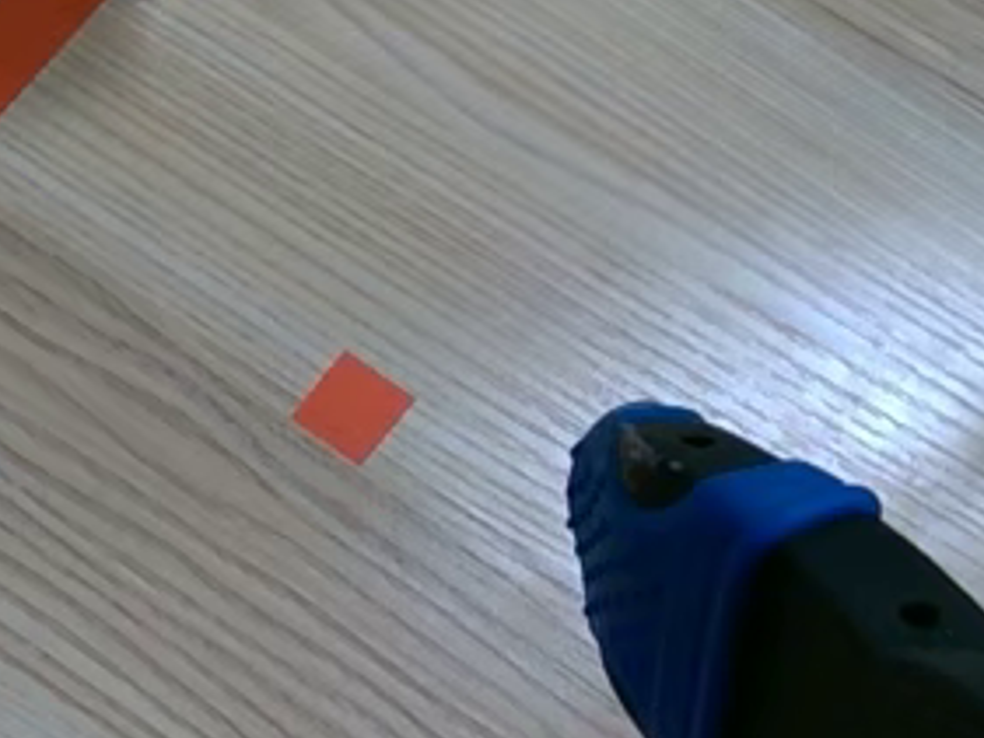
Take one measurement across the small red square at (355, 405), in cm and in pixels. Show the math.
Physical size ≈ 2.0 cm
Edge pixels: (328, 442), (378, 374)
Size in the image = √((378 - 328)² + (442 - 374)²) = 84 px
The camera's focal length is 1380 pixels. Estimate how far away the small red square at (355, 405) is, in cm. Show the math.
Distance = focal length × physical size / size in the image = 1380 × 2.0 / 84 = 32.9 cm
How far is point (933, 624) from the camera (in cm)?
9.3
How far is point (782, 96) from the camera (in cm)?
35.6
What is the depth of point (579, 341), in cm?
32.6
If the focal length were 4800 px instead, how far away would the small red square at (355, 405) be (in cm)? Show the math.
Distance = focal length × physical size / size in the image = 4800 × 2.0 / 84 = 114.3 cm
